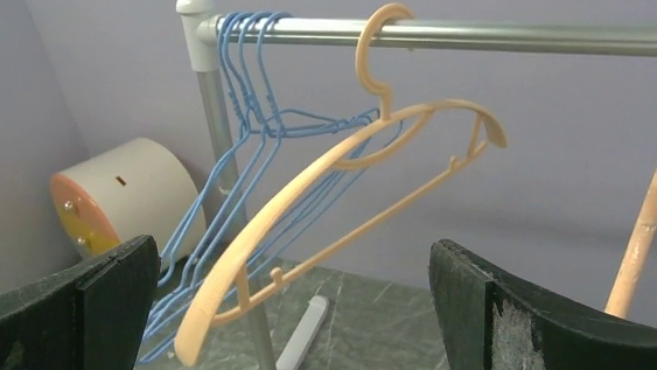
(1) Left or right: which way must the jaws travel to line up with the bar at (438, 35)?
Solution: Right.
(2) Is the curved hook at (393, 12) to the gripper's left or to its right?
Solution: Right.
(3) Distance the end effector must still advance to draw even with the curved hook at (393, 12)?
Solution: 22.2 cm.
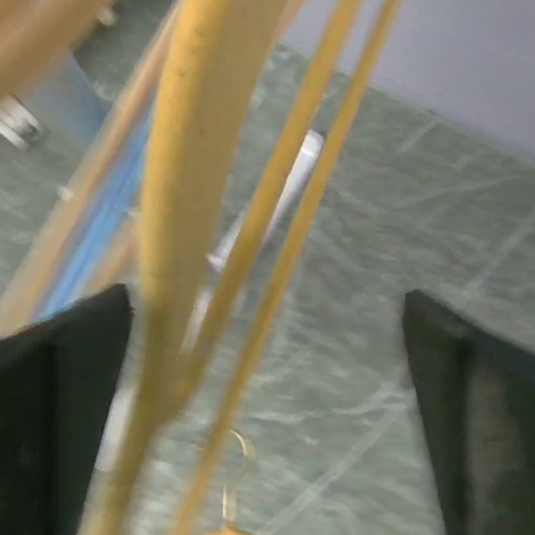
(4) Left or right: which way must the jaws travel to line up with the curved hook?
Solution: Left.
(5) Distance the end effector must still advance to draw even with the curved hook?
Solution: 3.1 cm.
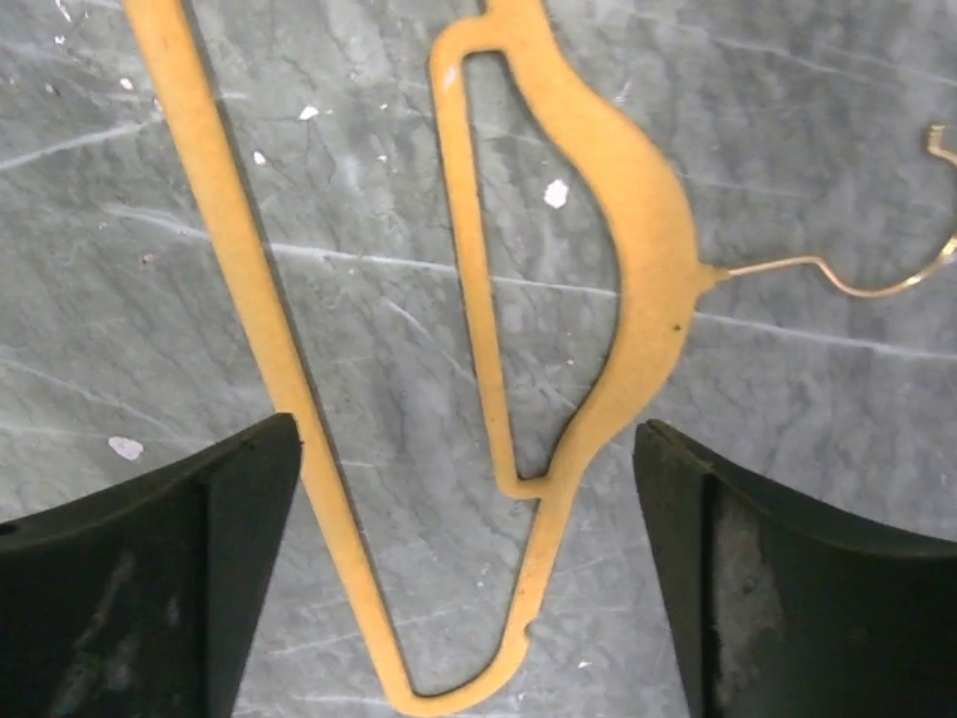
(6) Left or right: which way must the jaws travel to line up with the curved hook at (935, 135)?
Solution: Right.
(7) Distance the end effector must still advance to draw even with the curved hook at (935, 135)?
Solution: 7.3 cm.
